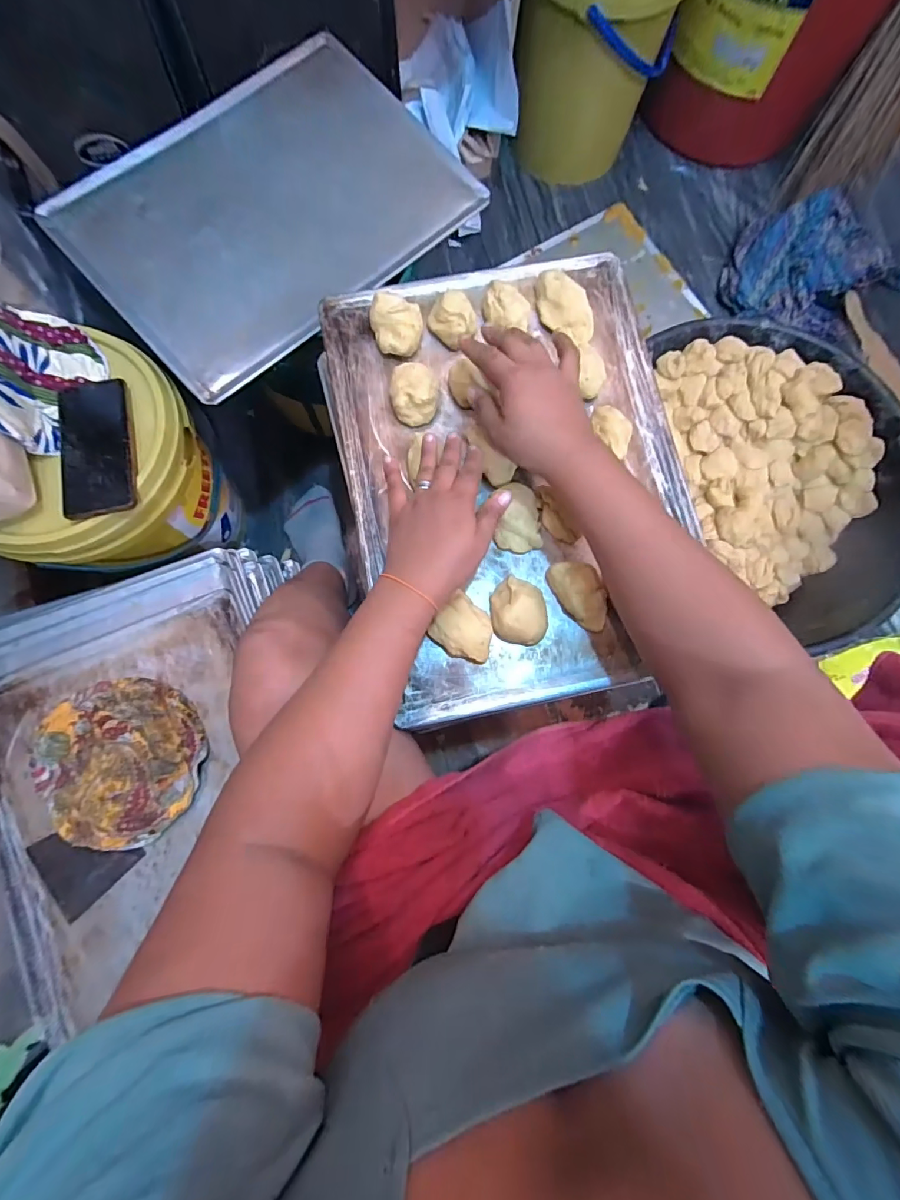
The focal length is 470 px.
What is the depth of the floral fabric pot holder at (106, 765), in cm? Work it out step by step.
Edges: (28, 758), (206, 758)
Real size ≈ 20.5 cm
Apparent size = 206 − 28 = 178 px
Distance from the camera = focal length × real size ÷ apparent size = 470 × 20.5 ÷ 178 = 54.1 cm
